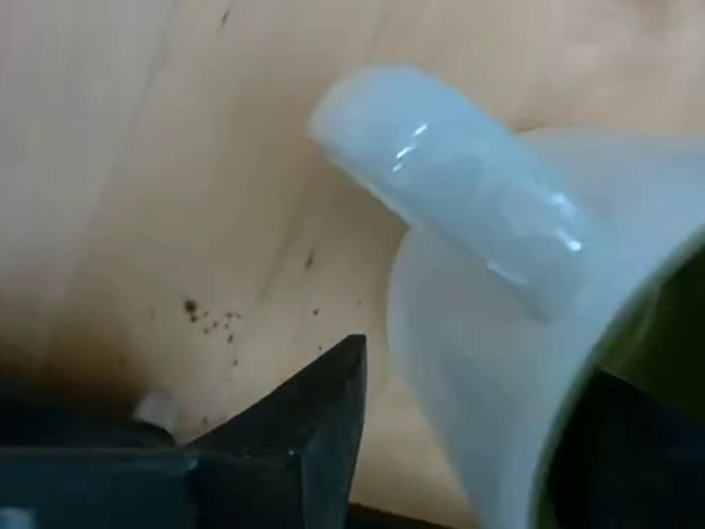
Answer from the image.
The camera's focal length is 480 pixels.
How far away from the viewer does pixel column 623, row 37 sit?
(a) 114.0 cm
(b) 56.4 cm
(c) 13.8 cm
(d) 27.9 cm
(c) 13.8 cm
depth of pixel column 304, row 416
(a) 9.9 cm
(b) 6.8 cm
(c) 4.7 cm
(b) 6.8 cm
Which has the larger depth value, pixel column 620, row 394 or pixel column 247, row 262?
(a) pixel column 620, row 394
(b) pixel column 247, row 262
(b) pixel column 247, row 262
How far does pixel column 309, row 110 lie from the point of view of this shot?
(a) 20.8 cm
(b) 13.1 cm
(b) 13.1 cm
How far is pixel column 146, row 85 from me, looking through this camera?
(a) 5.0 cm
(b) 7.9 cm
(c) 12.4 cm
(c) 12.4 cm
depth of pixel column 342, row 38
(a) 8.1 cm
(b) 5.1 cm
(c) 12.7 cm
(d) 3.2 cm
(c) 12.7 cm
dist pixel column 146, row 85 to pixel column 309, row 110?
(a) 18.8 cm
(b) 4.1 cm
(c) 8.7 cm
(b) 4.1 cm
Not the pixel distance, the real one: how far is pixel column 247, row 262 from pixel column 620, row 394?
(a) 10.2 cm
(b) 17.2 cm
(c) 6.1 cm
(d) 3.6 cm
(a) 10.2 cm
